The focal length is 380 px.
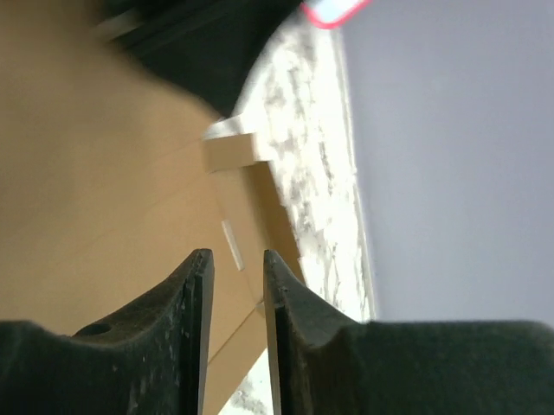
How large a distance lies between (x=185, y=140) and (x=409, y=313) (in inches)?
18.87

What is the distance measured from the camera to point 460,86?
1.557 feet

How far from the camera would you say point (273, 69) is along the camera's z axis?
0.380 metres

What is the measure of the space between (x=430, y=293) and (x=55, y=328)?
0.520 m

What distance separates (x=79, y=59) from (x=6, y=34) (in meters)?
0.038

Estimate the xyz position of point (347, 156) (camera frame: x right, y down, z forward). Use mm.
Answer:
(94, -69, 516)

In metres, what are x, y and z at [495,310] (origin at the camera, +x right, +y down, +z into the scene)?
(0.297, 0.141, 0.529)

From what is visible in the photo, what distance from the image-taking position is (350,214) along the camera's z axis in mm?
515

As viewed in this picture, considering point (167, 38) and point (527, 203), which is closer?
point (167, 38)

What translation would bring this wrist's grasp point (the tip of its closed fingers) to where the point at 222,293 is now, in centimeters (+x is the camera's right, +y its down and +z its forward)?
(-2.9, 5.0, 15.5)

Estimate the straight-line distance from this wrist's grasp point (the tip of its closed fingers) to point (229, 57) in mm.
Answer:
86

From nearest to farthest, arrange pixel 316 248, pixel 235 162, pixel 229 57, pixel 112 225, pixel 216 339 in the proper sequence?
pixel 229 57
pixel 112 225
pixel 216 339
pixel 235 162
pixel 316 248

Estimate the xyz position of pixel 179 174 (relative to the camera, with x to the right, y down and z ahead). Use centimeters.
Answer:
(-7.2, -2.4, 27.2)

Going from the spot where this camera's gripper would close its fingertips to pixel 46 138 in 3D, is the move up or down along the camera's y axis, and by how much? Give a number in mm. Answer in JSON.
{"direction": "up", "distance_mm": 57}

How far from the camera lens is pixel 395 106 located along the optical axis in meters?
0.526

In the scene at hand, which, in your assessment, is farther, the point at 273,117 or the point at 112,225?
the point at 273,117

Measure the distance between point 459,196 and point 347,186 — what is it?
0.483 ft

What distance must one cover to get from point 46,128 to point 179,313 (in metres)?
0.158

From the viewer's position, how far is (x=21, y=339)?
0.120 ft

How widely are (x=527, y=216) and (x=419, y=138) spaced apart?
16.0 centimetres

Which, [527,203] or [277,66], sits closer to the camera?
[277,66]

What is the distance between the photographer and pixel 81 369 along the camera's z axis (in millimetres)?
45

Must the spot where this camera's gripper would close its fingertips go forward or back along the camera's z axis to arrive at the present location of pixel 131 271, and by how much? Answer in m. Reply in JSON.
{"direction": "forward", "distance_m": 0.087}

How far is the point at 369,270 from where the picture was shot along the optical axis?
56.0 cm

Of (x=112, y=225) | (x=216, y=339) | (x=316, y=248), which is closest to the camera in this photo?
(x=112, y=225)

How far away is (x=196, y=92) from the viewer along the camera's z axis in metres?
0.178

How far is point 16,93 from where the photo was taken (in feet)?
0.603
